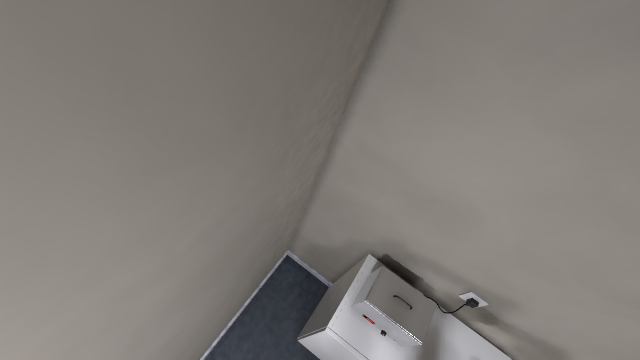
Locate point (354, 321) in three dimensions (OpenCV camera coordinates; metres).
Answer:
(0.152, 0.623, 1.214)

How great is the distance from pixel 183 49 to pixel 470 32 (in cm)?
60.1

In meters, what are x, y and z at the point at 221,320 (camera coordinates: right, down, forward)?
(-0.503, 0.717, 1.409)

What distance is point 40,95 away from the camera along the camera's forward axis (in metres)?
0.177

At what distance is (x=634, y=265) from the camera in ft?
2.347

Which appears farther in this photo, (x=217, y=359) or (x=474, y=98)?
(x=217, y=359)

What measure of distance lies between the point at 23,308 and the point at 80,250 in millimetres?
68

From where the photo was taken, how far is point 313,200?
4.634ft

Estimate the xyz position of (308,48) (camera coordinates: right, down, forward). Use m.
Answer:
(-0.018, -0.211, 0.443)

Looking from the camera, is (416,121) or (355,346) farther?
(355,346)

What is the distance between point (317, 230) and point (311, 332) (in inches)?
20.92

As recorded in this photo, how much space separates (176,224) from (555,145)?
81.2cm

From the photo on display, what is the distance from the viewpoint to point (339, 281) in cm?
173.5

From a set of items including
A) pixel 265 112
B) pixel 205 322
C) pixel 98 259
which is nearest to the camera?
pixel 98 259

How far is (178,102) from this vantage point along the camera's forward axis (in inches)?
10.99

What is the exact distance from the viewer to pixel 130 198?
30.4 centimetres

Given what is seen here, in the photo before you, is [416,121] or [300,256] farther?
[300,256]

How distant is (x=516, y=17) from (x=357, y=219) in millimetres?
934

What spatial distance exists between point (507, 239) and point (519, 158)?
32.0cm

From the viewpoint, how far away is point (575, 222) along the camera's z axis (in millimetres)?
730

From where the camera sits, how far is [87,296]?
34.5cm

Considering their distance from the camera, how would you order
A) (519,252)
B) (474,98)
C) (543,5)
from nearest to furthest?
(543,5) < (474,98) < (519,252)

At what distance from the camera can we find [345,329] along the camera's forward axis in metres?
1.189
